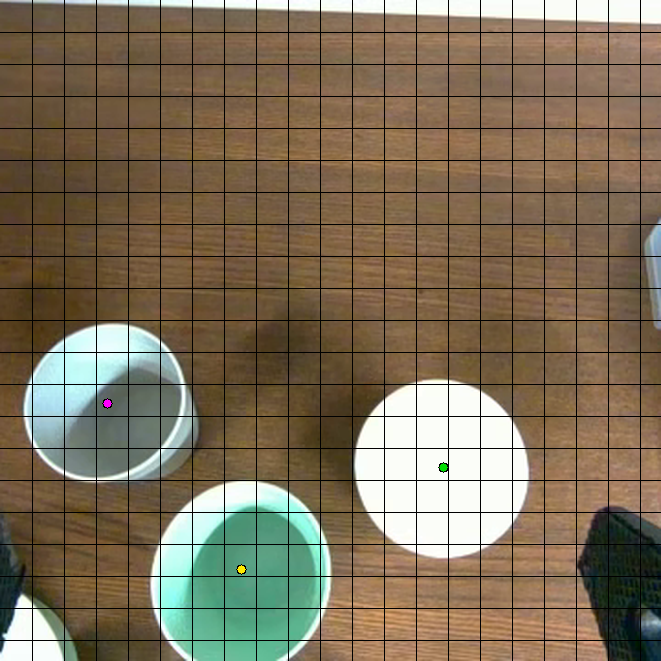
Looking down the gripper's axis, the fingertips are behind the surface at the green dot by 14.1 centimetres.
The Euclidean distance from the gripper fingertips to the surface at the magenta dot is 28.5 centimetres.
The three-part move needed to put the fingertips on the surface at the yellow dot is 3.5 centimetres left, 19.1 centimetres down and 16.8 centimetres forward.
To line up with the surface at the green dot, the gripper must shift right.
